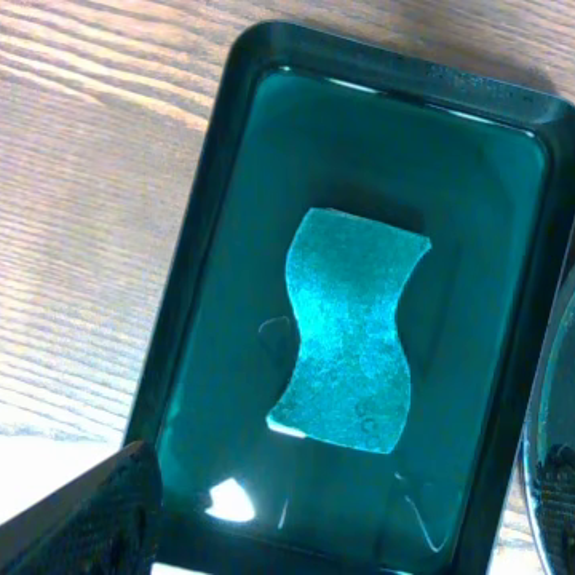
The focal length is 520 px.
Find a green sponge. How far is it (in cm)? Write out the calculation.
Location: (355, 256)
Edge pixels: (333, 443), (363, 218)
Apparent size = √((363 − 333)² + (443 − 218)²) = 227 px
Real size ≈ 11.6 cm
Distance from the camera = focal length × real size / apparent size = 520 × 11.6 / 227 = 26.6 cm
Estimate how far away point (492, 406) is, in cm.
29.1
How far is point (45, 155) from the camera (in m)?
0.29
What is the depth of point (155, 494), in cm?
9.8
